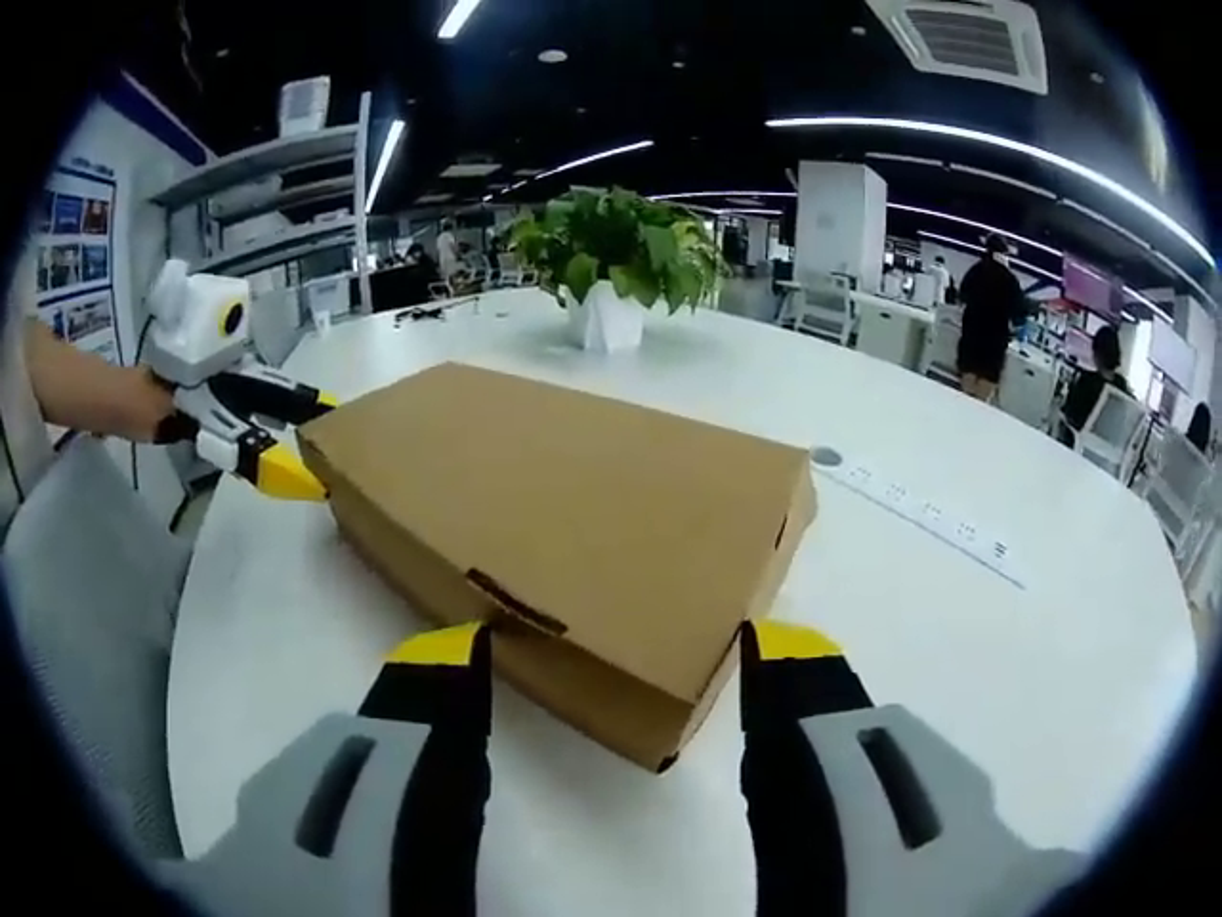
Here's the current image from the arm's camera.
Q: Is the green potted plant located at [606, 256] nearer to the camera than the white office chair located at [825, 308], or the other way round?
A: The green potted plant.
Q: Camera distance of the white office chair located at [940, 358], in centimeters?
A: Approximately 206.4 centimeters.
